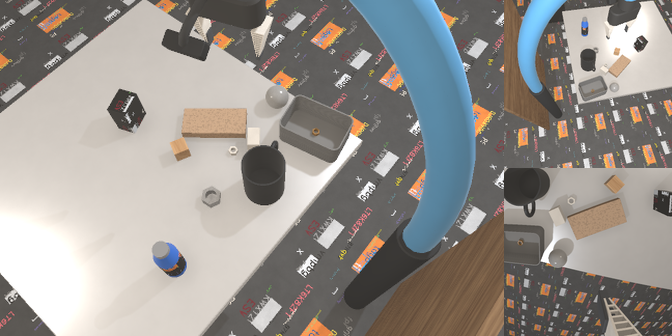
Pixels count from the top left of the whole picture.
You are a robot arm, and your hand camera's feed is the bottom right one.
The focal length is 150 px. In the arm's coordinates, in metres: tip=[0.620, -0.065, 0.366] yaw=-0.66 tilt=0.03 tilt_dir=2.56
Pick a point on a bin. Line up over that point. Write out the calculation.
Bin: at (511, 247)
Going straight down, the gripper lands at: (566, 213)
Gap right in the picture ≈ -0.182 m
Gap up in the picture ≈ -0.101 m
Picture right, in the arm's axes = (cos(yaw), sin(yaw)) = (cos(-0.66), sin(-0.66)) = (0.790, -0.613)
Picture up, in the arm's axes = (-sin(yaw), cos(yaw)) = (0.613, 0.790)
Move = gap right × picture right + gap up × picture up = -0.182 × (0.790, -0.613) + (-0.101) × (0.613, 0.790) = (-0.206, 0.032) m
Target = tip + move = (0.620, -0.065) + (-0.206, 0.032) = (0.414, -0.033) m
Length of the move = √((-0.206)² + 0.032²) = 0.208 m
Already lined up (within 0.02 m)? 0.208 ≥ 0.02, so no
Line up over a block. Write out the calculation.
Block: at (557, 215)
Going straight down, the gripper lands at: (566, 213)
Gap right in the picture ≈ -0.018 m
Gap up in the picture ≈ 0.002 m
Picture right, in the arm's axes = (cos(yaw), sin(yaw)) = (cos(-0.66), sin(-0.66)) = (0.790, -0.613)
Picture up, in the arm's axes = (-sin(yaw), cos(yaw)) = (0.613, 0.790)
Move = gap right × picture right + gap up × picture up = -0.018 × (0.790, -0.613) + 0.002 × (0.613, 0.790) = (-0.013, 0.013) m
Target = tip + move = (0.620, -0.065) + (-0.013, 0.013) = (0.607, -0.052) m
Length of the move = √((-0.013)² + 0.013²) = 0.018 m
Already lined up (within 0.02 m)? 0.018 < 0.02, so yes
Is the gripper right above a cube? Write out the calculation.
Cube: at (614, 184)
Going straight down, the gripper lands at: (566, 213)
Gap right in the picture ≈ 0.125 m
Gap up in the picture ≈ 0.085 m
Picture right, in the arm's axes = (cos(yaw), sin(yaw)) = (cos(-0.66), sin(-0.66)) = (0.790, -0.613)
Picture up, in the arm's axes = (-sin(yaw), cos(yaw)) = (0.613, 0.790)
Move = gap right × picture right + gap up × picture up = 0.125 × (0.790, -0.613) + 0.085 × (0.613, 0.790) = (0.151, -0.009) m
Target = tip + move = (0.620, -0.065) + (0.151, -0.009) = (0.771, -0.074) m
Length of the move = √(0.151² + (-0.009)²) = 0.151 m
Lined up (within 0.02 m)? 0.151 ≥ 0.02, so no
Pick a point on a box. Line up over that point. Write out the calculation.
Box: at (597, 218)
Going straight down, the gripper lands at: (566, 213)
Gap right in the picture ≈ 0.086 m
Gap up in the picture ≈ -0.010 m
Picture right, in the arm's axes = (cos(yaw), sin(yaw)) = (cos(-0.66), sin(-0.66)) = (0.790, -0.613)
Picture up, in the arm's axes = (-sin(yaw), cos(yaw)) = (0.613, 0.790)
Move = gap right × picture right + gap up × picture up = 0.086 × (0.790, -0.613) + (-0.010) × (0.613, 0.790) = (0.062, -0.061) m
Target = tip + move = (0.620, -0.065) + (0.062, -0.061) = (0.682, -0.126) m
Length of the move = √(0.062² + (-0.061)²) = 0.087 m
Already lined up (within 0.02 m)? 0.087 ≥ 0.02, so no
